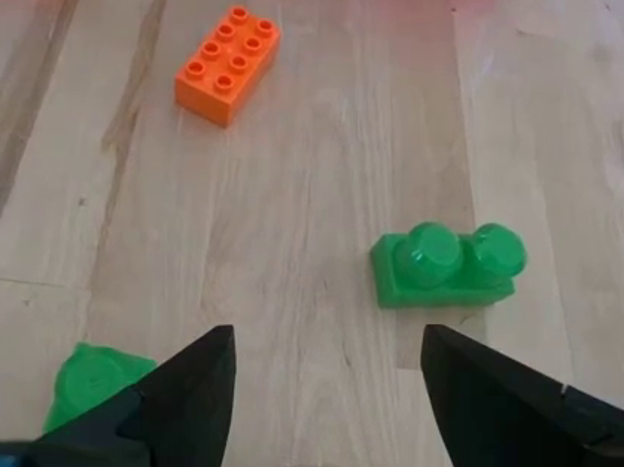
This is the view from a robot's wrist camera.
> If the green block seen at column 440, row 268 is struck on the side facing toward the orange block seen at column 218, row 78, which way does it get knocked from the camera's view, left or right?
Right.
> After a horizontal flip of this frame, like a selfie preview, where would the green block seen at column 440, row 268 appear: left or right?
Left.
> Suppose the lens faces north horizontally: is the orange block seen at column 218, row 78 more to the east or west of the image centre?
West.
